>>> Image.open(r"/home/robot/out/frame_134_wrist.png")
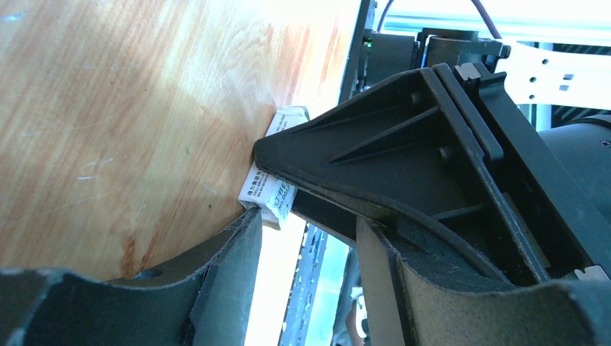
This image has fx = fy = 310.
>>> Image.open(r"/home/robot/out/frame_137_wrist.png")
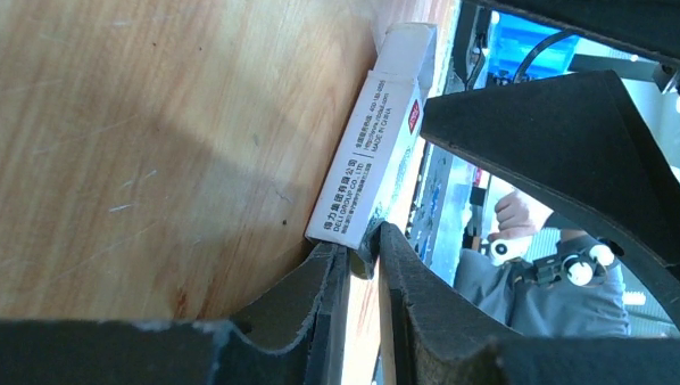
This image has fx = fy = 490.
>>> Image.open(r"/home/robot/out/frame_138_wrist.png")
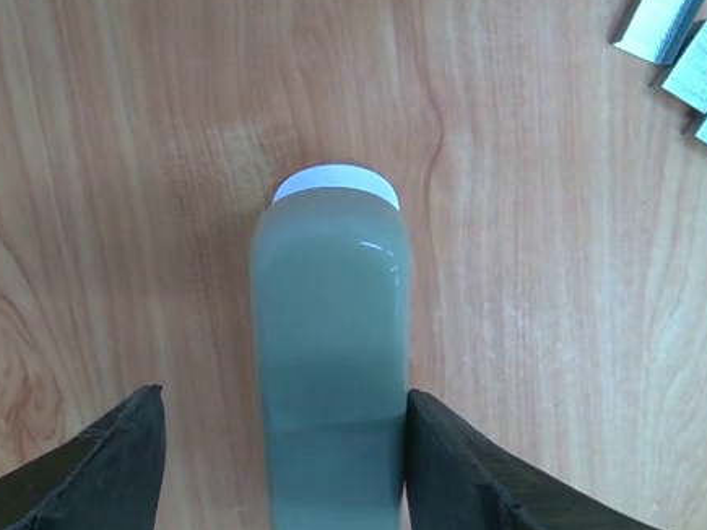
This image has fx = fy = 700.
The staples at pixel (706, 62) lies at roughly 6.4 inches from the camera.
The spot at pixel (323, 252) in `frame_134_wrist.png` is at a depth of 14.6 inches.
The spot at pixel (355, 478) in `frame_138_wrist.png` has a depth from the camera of 5.4 inches.
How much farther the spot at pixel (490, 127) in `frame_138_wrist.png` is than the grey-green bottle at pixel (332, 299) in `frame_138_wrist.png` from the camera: 1.8 inches.
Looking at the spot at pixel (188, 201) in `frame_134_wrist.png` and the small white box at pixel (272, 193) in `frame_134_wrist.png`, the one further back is the small white box at pixel (272, 193) in `frame_134_wrist.png`.
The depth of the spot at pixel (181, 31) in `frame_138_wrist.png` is 6.4 inches.
